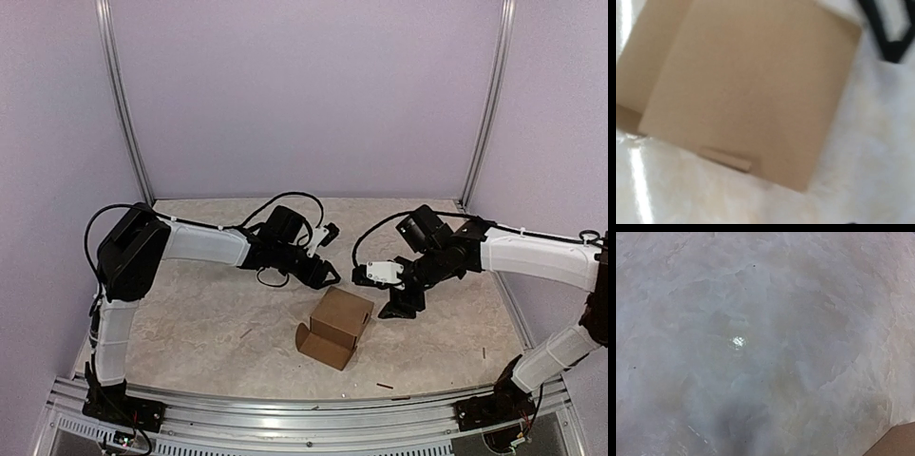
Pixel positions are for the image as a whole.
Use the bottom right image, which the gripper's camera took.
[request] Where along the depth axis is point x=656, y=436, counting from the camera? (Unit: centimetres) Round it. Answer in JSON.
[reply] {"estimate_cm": 13}
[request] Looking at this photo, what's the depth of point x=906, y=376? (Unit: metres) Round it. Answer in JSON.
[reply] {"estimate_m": 0.21}
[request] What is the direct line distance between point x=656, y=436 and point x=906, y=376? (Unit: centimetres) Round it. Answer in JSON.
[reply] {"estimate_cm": 22}
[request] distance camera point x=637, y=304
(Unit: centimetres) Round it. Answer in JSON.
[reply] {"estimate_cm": 16}
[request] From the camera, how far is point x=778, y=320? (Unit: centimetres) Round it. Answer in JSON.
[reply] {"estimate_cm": 19}
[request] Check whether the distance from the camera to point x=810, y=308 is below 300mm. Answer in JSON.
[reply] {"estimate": true}
